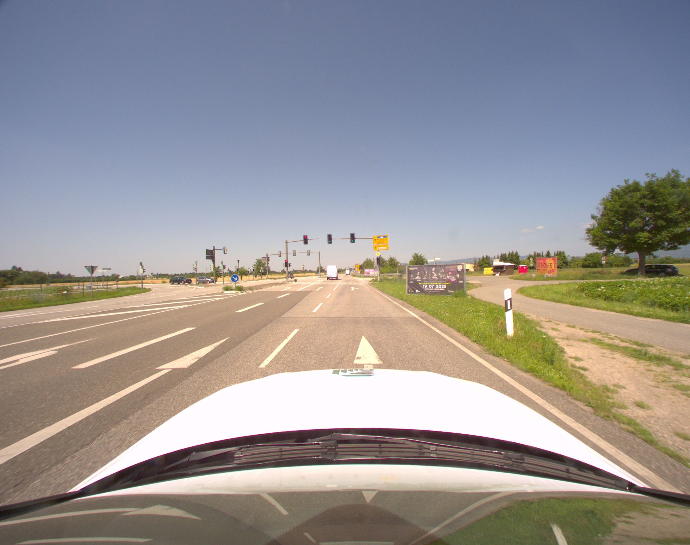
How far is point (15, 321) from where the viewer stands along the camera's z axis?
8989mm

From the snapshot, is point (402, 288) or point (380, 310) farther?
point (402, 288)

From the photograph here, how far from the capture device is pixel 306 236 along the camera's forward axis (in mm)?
38311

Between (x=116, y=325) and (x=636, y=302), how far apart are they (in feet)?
61.8

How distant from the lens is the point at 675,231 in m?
26.3

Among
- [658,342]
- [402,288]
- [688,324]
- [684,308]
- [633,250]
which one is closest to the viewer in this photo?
[658,342]

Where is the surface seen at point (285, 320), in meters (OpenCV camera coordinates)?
(-2.10, 1.61, 8.44)

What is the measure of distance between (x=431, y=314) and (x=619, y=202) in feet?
114

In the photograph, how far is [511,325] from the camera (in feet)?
18.4

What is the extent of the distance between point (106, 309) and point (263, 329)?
994cm

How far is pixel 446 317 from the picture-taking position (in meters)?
7.83

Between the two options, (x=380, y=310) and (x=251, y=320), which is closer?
(x=251, y=320)

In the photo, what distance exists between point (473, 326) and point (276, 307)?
832cm

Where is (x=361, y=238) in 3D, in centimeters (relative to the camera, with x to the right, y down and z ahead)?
(161, -456, 3641)

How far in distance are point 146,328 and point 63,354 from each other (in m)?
2.25

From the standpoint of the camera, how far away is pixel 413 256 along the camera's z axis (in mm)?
66779

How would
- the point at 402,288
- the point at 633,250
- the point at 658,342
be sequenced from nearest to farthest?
the point at 658,342 → the point at 402,288 → the point at 633,250

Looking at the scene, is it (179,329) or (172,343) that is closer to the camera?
(172,343)

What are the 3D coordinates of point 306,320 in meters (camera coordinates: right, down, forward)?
(-1.39, 1.57, 8.26)

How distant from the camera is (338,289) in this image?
75.9ft

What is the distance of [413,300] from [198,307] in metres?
10.1

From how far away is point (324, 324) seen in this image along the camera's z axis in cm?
768

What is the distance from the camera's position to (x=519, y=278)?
38.6 meters
